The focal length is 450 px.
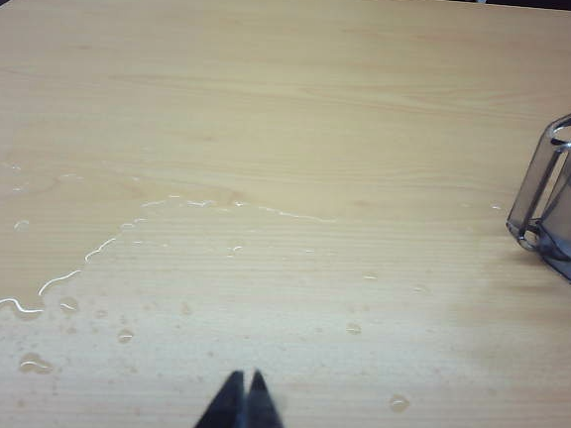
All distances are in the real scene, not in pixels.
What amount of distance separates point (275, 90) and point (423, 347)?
32.7 centimetres

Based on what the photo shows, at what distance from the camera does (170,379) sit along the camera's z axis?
0.722 feet

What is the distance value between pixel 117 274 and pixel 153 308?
35mm

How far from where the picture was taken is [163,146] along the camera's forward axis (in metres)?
0.382

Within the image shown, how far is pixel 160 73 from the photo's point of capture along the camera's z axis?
49.5 centimetres

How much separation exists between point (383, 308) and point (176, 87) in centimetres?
32.8

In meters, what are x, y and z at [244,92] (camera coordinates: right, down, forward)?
(-0.043, -0.128, 0.473)

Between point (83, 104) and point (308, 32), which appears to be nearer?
point (83, 104)

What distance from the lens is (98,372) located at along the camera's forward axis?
22.1cm

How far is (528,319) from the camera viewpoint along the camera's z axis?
0.263 metres

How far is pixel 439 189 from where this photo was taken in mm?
358

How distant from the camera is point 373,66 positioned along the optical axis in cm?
55.4

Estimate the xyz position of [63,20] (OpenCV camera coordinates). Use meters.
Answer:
(-0.296, -0.260, 0.606)

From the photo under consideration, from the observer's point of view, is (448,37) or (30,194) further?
(448,37)

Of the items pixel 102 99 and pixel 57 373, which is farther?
pixel 102 99

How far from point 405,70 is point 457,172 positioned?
22.3cm

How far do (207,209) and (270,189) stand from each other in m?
0.052

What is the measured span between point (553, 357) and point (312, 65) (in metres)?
0.411

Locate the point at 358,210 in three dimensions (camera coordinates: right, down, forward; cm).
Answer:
(5.4, -0.3, 33.1)

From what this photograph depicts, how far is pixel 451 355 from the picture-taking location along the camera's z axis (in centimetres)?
24.1

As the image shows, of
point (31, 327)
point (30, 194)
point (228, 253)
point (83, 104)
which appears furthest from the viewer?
point (83, 104)

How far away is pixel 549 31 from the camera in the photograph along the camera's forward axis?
2.388 feet

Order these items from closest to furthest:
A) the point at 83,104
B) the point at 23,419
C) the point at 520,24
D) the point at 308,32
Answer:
the point at 23,419
the point at 83,104
the point at 308,32
the point at 520,24
